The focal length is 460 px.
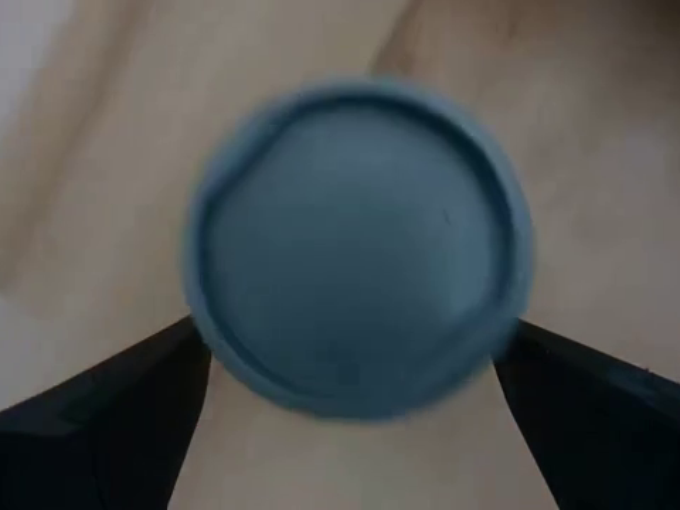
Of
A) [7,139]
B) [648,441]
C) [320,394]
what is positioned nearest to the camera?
[648,441]

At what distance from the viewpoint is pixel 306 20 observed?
0.15m

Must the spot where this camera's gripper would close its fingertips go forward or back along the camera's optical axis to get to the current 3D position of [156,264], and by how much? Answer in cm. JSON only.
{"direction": "forward", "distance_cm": 3.7}

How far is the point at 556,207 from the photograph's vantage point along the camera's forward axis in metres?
0.15

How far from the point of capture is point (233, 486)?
0.485 ft

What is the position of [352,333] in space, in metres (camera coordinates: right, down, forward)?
(0.002, 0.015, 0.086)

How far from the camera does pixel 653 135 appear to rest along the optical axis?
0.494 feet

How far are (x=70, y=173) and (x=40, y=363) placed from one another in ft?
0.21

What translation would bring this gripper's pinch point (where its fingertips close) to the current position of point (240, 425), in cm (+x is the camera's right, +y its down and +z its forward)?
(-3.8, 3.6, 3.8)

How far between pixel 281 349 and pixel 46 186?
0.11 metres

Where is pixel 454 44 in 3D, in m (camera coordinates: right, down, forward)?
(0.037, -0.068, 0.150)

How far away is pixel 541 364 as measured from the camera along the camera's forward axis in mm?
88

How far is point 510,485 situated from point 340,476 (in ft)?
0.19

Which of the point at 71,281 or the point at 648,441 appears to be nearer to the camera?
the point at 648,441

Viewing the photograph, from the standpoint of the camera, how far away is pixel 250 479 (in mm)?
148

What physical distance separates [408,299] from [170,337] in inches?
1.81

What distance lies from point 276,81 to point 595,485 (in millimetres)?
135

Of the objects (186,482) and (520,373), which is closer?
(520,373)

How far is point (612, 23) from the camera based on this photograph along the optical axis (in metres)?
0.15

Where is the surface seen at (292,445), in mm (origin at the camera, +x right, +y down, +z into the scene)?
(-16, 63, 149)

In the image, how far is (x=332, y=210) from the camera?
0.289 feet

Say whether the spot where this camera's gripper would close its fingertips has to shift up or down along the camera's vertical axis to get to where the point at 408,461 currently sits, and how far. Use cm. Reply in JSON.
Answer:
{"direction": "down", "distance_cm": 4.8}

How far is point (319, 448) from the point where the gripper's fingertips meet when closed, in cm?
6.0

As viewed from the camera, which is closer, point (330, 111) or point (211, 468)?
point (330, 111)

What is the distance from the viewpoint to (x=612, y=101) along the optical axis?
0.15 metres

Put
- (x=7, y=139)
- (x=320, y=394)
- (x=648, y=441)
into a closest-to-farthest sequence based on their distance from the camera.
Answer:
(x=648, y=441)
(x=320, y=394)
(x=7, y=139)
